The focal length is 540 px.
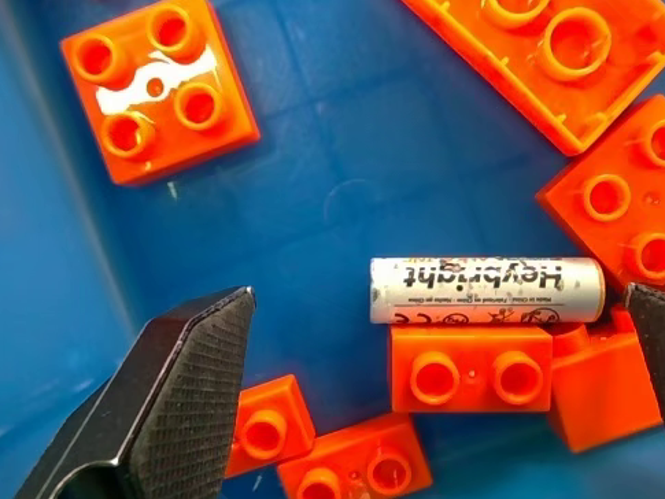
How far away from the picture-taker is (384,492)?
120mm

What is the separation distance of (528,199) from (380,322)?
0.045 metres

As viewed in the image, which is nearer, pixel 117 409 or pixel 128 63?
pixel 117 409

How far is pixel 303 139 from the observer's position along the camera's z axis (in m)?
0.125

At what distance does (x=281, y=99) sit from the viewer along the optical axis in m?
0.124

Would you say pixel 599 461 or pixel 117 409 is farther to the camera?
pixel 599 461

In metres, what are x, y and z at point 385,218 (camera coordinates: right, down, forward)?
(0.013, -0.007, 0.126)

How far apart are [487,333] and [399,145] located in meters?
0.047

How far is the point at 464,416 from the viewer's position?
12.8 centimetres

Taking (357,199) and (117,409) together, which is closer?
(117,409)

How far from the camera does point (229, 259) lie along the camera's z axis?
0.127 m

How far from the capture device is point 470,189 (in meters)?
0.125

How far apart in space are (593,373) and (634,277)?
0.023 m

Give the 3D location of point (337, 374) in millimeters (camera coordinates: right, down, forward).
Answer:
(1, 30, 129)

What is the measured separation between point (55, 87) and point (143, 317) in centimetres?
5.4

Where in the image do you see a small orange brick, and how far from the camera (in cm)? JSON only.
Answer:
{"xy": [472, 370], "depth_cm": 11.1}

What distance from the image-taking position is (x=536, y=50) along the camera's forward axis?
0.348 feet

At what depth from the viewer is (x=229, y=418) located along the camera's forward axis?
0.288 feet
